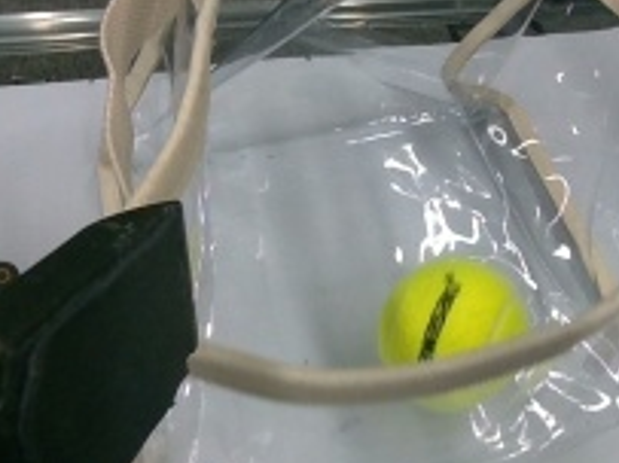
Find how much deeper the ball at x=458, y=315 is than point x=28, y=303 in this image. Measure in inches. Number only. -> 8
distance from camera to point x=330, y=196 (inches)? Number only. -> 15
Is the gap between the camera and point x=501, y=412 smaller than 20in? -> yep
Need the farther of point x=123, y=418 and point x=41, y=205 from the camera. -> point x=41, y=205
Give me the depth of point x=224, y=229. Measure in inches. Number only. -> 15
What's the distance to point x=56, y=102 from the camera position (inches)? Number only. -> 16
